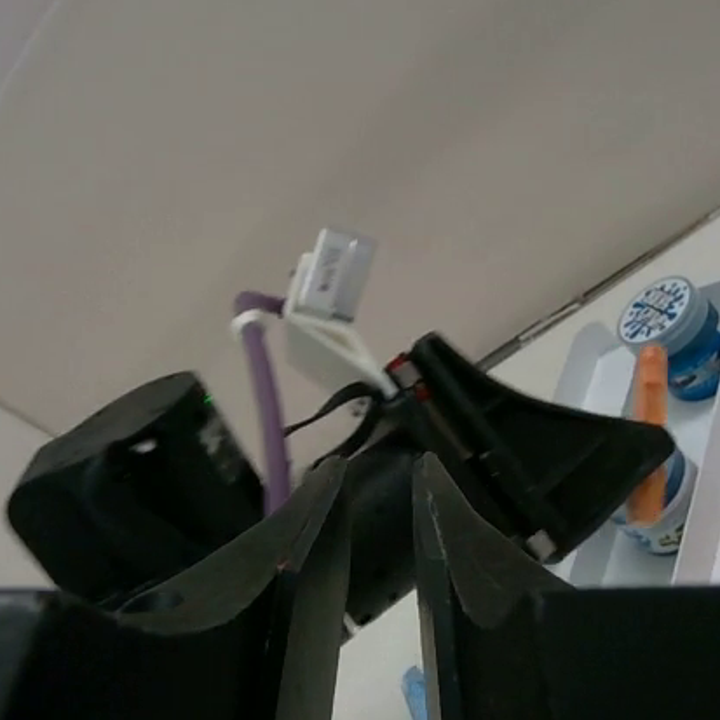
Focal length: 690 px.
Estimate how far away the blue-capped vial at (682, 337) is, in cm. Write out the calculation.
Physical span ≈ 8.0 cm
Edge pixels: (640, 294), (719, 376)
Span in pixels = √((719 − 640)² + (376 − 294)²) = 114 px
Distance = focal length × physical span / span in pixels = 690 × 8.0 / 114 = 48.4 cm
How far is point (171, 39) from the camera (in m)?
0.63
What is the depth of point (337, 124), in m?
0.67
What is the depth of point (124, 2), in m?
0.62
